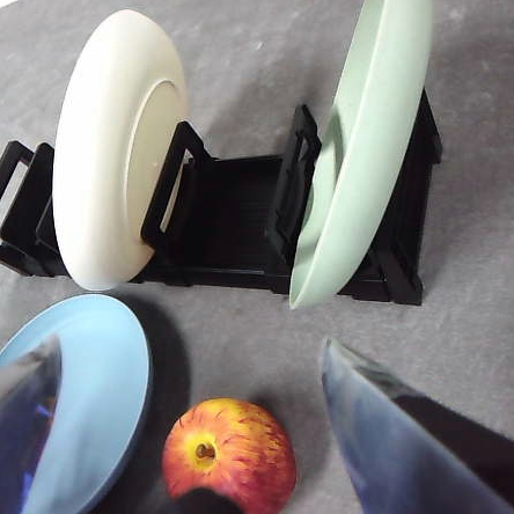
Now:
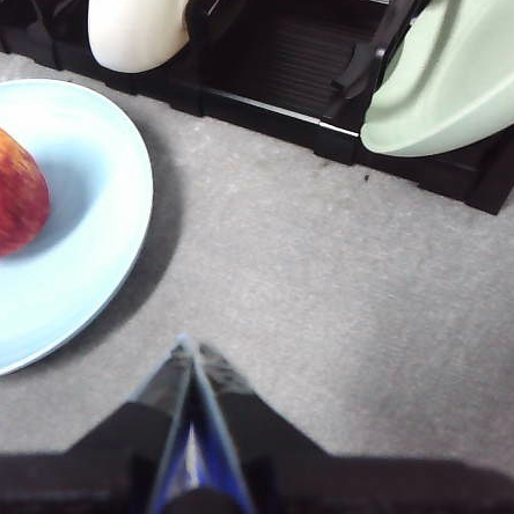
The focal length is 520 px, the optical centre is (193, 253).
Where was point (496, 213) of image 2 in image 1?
[419, 303]
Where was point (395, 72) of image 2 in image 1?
[311, 214]
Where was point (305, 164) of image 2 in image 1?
[270, 303]
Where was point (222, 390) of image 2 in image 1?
on the gripper
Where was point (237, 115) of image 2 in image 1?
[212, 279]
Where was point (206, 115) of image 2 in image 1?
[193, 284]
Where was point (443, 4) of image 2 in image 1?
[332, 145]
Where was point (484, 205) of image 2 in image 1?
[406, 301]
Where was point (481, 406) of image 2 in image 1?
hidden
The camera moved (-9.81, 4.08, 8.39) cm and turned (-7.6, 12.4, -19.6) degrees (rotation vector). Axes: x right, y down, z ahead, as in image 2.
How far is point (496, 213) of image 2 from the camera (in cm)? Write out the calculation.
Match in image 1: (419, 303)
Lens distortion: small
Without the rotation = (419, 303) rotated by (7.6, -12.4, 19.6) degrees = (279, 283)
Parallax in x = 279 - 496 = -217 px
Pixels from centre = 279 - 193 = 86 px
Depth = (focal length * move right - pixels from centre * move ahead) / parallax = (520 * (-9.81) - 86 * 8.39) / (-217) = (-5101.2 - 721.54) / (-217) = -5822.74 / (-217) = 26.8 cm
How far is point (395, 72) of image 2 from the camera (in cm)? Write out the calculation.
Match in image 1: (311, 214)
Lens distortion: small
Without the rotation = (311, 214) rotated by (7.6, -12.4, 19.6) degrees = (217, 169)
Parallax in x = 217 - 395 = -178 px
Pixels from centre = 217 - 193 = 24 px
Depth = (focal length * move right - pixels from centre * move ahead) / parallax = (520 * (-9.81) - 24 * 8.39) / (-178) = (-5101.2 - 201.36) / (-178) = -5302.56 / (-178) = 29.8 cm
